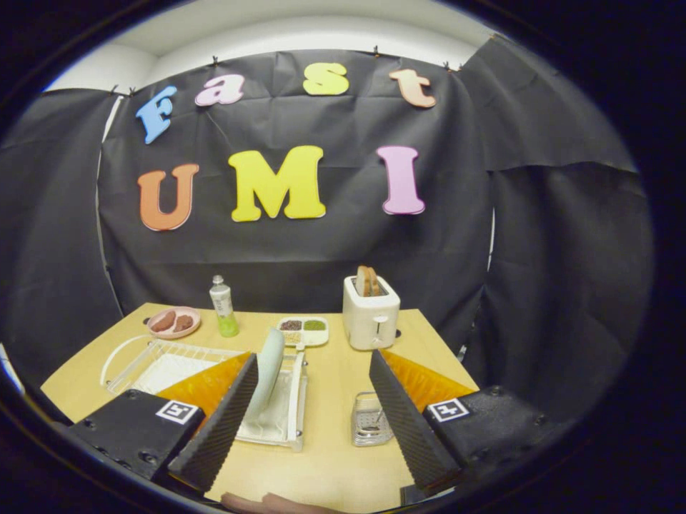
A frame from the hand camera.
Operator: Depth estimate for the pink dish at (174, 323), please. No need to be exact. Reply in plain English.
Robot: It's about 59cm away.
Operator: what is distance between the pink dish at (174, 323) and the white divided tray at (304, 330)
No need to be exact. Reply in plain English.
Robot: Roughly 45cm.
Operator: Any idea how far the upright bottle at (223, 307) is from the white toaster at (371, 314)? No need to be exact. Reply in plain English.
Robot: It comes to 40cm.
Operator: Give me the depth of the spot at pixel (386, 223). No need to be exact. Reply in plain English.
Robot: Around 80cm.
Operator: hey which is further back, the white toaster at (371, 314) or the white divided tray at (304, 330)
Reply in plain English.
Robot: The white divided tray is more distant.
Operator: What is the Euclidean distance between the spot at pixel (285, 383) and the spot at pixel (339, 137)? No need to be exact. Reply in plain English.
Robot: Looks like 89cm.
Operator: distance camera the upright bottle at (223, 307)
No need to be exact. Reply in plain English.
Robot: It's roughly 57cm from the lens.
